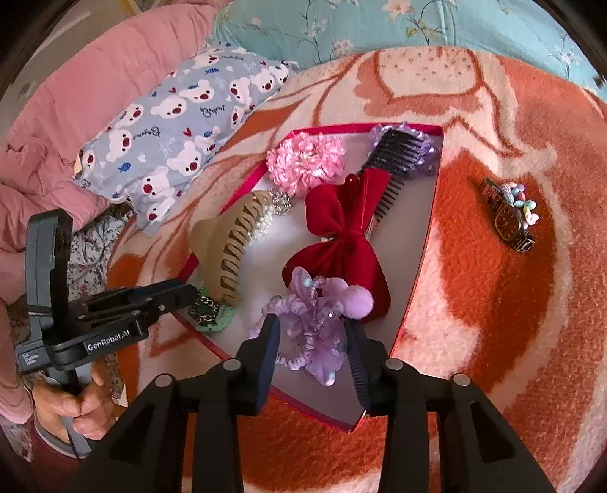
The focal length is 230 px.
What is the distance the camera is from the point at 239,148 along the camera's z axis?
408 mm

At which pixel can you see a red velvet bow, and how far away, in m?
(341,242), 0.169 m

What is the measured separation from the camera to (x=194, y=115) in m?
0.363

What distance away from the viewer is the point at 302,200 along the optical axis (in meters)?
0.241

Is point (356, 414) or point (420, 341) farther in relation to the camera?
point (420, 341)

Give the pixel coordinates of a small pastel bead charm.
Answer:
(520,203)

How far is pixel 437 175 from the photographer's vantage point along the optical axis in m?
0.173

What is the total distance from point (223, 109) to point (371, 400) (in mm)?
538

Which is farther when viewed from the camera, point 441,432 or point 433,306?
point 433,306

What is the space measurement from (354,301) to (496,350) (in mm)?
110

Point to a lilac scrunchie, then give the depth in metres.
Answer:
(318,322), 0.123 metres

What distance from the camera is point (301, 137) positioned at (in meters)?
0.252

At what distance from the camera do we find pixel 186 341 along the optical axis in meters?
0.195

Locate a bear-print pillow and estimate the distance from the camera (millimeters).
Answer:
(178, 144), 361 millimeters

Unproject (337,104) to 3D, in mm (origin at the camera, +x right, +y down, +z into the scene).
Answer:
(51, -272, 342)

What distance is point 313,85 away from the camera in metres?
0.405

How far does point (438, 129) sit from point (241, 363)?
27.0 cm

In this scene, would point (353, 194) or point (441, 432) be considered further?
point (353, 194)

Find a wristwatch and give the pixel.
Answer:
(508, 220)

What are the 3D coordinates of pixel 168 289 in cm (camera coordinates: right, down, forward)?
(-12.7, 2.6, 18.5)

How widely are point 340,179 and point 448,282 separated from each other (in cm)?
14.8

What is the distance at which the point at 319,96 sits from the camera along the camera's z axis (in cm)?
38.1

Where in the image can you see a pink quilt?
(76, 110)
